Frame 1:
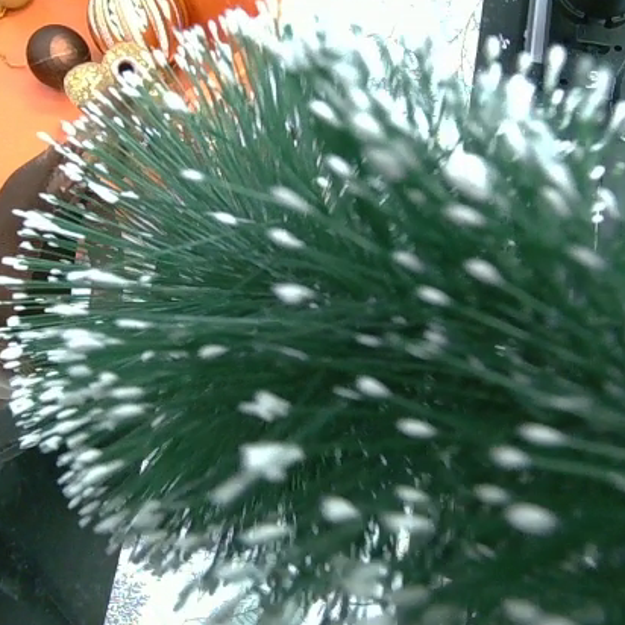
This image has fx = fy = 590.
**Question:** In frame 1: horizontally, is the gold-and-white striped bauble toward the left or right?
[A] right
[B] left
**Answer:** [B] left

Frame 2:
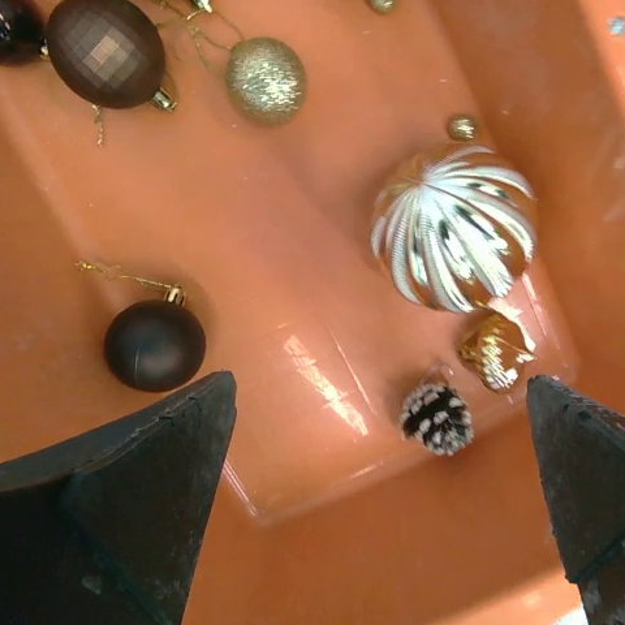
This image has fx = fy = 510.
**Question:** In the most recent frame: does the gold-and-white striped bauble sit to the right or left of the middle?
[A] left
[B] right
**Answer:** [B] right

